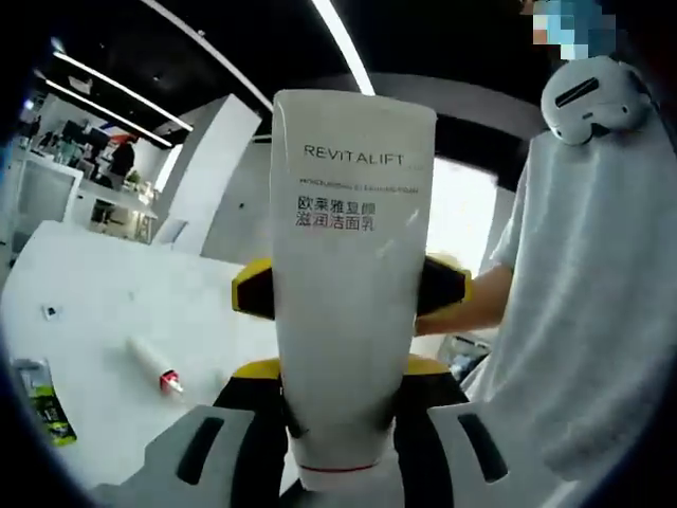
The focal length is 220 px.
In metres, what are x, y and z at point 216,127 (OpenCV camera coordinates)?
(-1.636, -1.638, 2.234)

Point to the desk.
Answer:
(106, 307)

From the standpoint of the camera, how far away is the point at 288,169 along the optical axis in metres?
0.060

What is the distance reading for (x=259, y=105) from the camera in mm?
2597

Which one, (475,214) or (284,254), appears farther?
(475,214)

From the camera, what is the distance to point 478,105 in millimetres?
1694

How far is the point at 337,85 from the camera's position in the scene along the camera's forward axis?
7.095 feet

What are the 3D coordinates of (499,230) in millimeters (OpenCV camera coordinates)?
(1873, -284, 2192)

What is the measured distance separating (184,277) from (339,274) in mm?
945

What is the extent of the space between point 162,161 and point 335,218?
20.734ft

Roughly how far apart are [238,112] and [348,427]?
3.421 meters

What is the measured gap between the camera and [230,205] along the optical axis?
11.192 ft

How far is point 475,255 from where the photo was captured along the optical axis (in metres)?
2.250

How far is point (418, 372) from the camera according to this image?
8.0 cm

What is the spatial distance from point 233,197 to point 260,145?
3.589ft

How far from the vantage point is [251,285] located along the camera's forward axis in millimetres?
69

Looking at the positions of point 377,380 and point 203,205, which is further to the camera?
point 203,205

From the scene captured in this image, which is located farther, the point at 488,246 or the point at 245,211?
the point at 245,211
